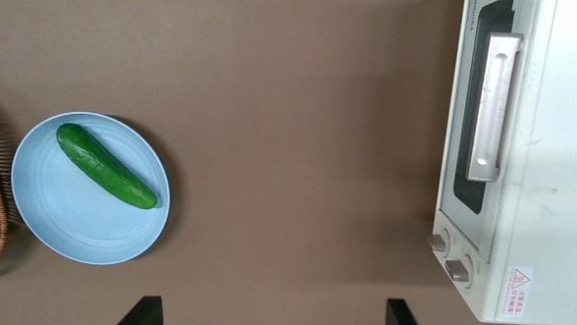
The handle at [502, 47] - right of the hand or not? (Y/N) Y.
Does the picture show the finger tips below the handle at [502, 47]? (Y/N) Y.
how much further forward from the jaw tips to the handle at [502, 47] The gripper's remaining advance to be level with the handle at [502, 47] is 19.7 centimeters.
